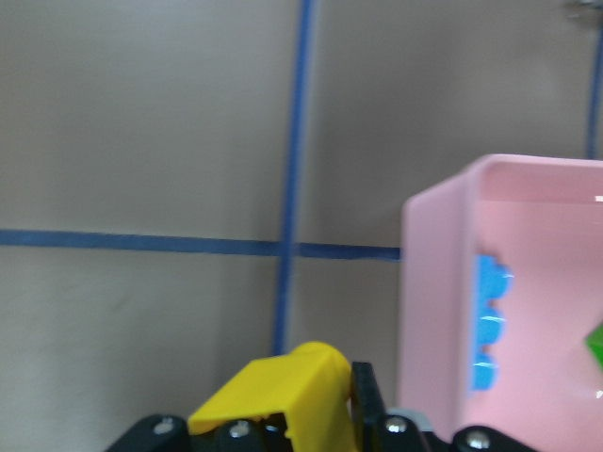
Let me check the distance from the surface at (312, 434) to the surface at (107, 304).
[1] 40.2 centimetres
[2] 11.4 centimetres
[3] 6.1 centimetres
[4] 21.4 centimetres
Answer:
4
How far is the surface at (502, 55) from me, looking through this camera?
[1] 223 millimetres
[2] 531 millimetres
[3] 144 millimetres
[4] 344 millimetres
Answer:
4
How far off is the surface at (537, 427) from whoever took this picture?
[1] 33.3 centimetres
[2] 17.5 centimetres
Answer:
1
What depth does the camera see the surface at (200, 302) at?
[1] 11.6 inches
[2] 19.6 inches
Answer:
1
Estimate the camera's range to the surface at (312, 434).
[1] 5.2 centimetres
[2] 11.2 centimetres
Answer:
2
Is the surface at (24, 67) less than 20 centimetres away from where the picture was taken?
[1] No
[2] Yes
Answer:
1
